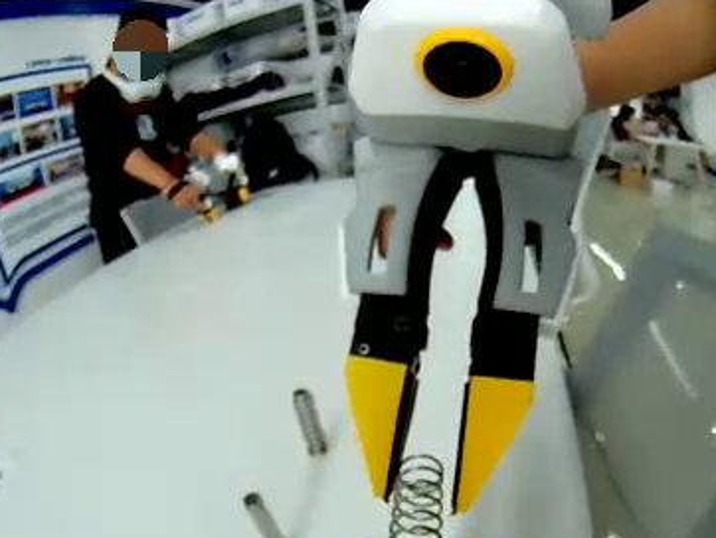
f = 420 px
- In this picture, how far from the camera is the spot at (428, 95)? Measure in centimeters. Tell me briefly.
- I'd say 12.2 cm.
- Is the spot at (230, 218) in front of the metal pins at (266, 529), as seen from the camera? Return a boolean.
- False
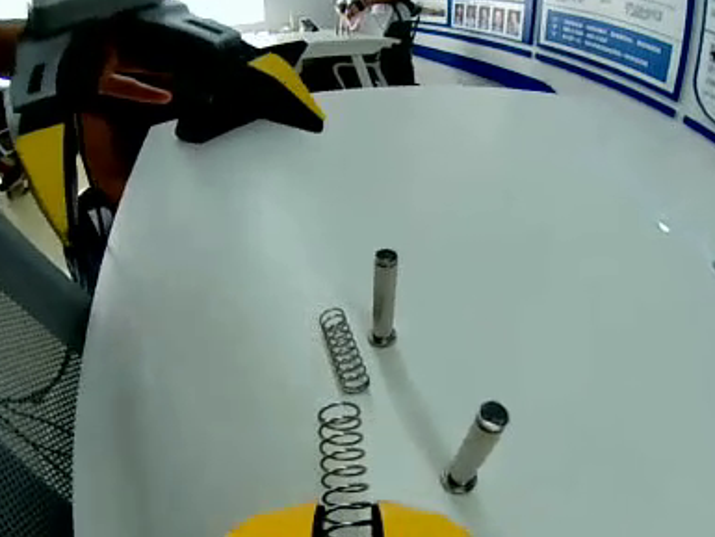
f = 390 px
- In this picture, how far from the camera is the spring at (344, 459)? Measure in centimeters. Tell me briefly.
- I'd say 16.6 cm.
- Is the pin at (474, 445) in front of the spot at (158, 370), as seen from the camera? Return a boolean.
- True
